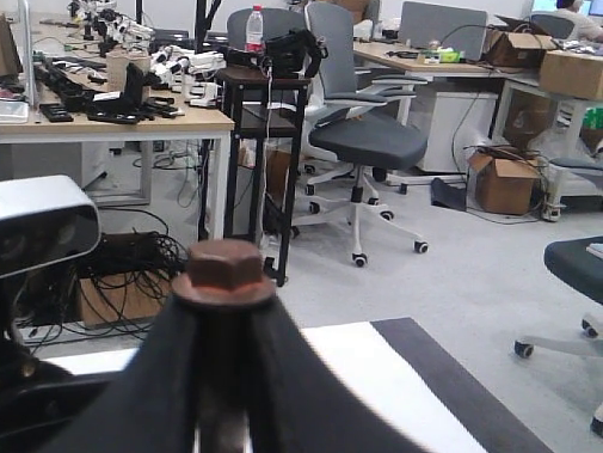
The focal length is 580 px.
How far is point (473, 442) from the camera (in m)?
0.627
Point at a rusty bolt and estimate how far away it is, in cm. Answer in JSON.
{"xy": [225, 275], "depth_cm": 10.1}
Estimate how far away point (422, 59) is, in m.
3.447
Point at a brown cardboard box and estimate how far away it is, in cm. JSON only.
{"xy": [129, 299], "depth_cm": 189.1}
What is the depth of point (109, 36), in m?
2.920
